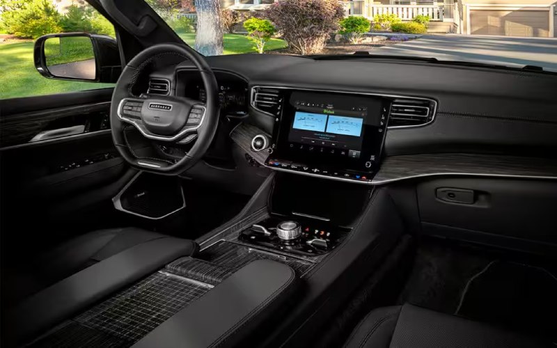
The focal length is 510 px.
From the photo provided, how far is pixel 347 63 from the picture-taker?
2.35 m

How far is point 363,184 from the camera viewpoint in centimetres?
198

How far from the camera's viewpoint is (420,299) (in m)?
2.10

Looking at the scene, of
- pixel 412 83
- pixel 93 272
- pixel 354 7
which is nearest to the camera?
pixel 93 272

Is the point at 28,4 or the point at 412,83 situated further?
the point at 28,4

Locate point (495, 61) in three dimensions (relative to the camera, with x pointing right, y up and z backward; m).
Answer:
(0.95, 0.49, -2.22)

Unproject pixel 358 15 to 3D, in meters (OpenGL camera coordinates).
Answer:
(0.49, 0.97, -3.12)

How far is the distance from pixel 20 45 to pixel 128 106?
1.26m

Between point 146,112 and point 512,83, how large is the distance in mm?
1428

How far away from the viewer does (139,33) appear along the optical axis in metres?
2.46

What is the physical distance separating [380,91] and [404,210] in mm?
523

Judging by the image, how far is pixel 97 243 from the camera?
2.19 meters

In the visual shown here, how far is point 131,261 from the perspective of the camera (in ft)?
4.79

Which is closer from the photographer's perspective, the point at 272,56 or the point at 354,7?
the point at 272,56

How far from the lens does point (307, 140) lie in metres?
2.06

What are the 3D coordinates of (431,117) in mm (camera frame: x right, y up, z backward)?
(569, 211, -1899)

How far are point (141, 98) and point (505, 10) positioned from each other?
1.81 meters

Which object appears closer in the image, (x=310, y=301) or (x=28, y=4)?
(x=310, y=301)

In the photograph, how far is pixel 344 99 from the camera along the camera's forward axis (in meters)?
2.00

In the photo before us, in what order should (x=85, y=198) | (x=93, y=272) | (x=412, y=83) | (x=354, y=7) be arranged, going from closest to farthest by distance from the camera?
(x=93, y=272) → (x=412, y=83) → (x=85, y=198) → (x=354, y=7)

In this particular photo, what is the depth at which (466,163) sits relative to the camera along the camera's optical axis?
1880 millimetres

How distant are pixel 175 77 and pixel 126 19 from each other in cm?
34

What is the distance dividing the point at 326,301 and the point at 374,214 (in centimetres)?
55
